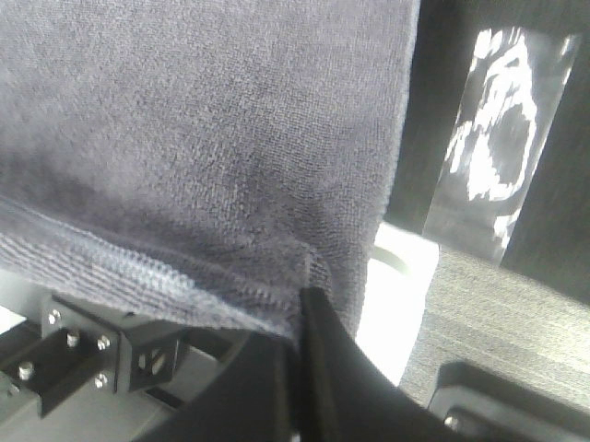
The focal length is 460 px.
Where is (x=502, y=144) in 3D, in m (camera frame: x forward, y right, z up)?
(0.242, 0.108, 0.032)

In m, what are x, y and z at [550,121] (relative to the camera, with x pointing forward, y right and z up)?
(0.230, 0.126, 0.041)

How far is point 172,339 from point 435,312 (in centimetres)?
104.9

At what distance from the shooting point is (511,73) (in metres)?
0.231

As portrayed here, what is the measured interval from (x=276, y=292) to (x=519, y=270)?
0.641ft

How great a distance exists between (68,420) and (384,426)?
1.505 ft

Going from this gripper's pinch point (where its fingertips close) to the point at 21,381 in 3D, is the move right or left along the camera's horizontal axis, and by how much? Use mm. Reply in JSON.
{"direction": "left", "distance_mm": 184}

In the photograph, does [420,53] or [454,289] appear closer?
[420,53]

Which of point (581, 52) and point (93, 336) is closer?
point (581, 52)

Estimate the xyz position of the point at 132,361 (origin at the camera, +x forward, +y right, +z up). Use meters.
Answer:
(0.363, -0.127, -0.122)

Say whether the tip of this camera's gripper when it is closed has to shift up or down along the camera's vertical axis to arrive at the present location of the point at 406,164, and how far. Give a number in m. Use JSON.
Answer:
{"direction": "up", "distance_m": 0.054}

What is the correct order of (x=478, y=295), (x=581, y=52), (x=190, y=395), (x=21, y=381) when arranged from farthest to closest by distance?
(x=478, y=295) > (x=190, y=395) > (x=21, y=381) > (x=581, y=52)

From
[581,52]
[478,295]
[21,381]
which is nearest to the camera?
[581,52]

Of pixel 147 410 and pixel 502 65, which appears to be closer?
pixel 502 65

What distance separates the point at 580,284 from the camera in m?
0.248

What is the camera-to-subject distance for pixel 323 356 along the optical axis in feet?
0.276

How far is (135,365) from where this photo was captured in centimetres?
37.0

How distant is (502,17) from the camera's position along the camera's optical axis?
0.739ft

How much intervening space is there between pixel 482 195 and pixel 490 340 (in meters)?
1.176

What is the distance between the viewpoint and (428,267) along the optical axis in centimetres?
64.3

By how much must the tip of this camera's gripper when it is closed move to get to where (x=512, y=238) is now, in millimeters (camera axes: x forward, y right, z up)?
(133, 118, 13)

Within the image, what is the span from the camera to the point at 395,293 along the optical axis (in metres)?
0.545

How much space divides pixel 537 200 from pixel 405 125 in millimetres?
79

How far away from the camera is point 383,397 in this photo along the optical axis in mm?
71

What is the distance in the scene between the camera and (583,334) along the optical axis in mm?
1168

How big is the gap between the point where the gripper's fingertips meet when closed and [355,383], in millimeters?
46

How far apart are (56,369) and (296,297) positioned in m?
0.299
